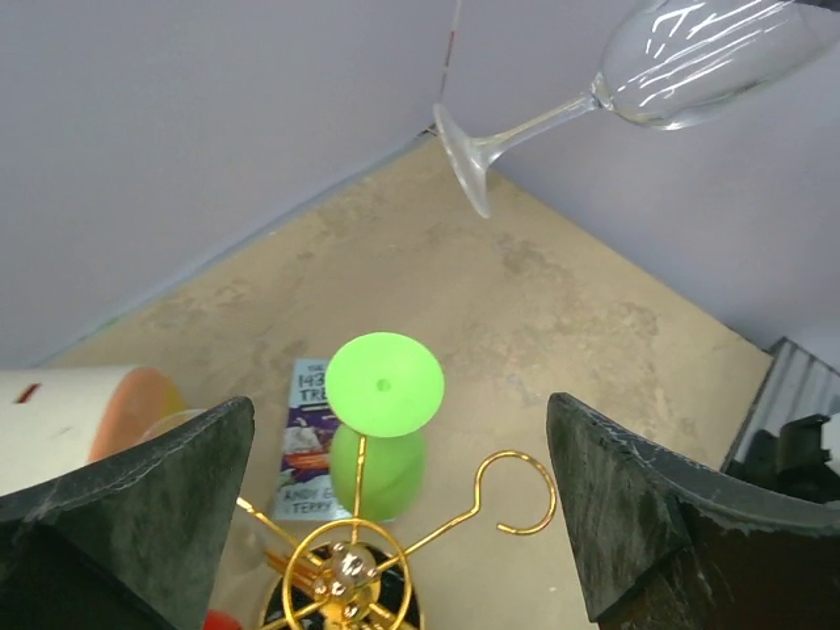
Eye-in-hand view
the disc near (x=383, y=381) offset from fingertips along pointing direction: 110 millimeters.
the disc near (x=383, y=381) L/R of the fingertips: Left.
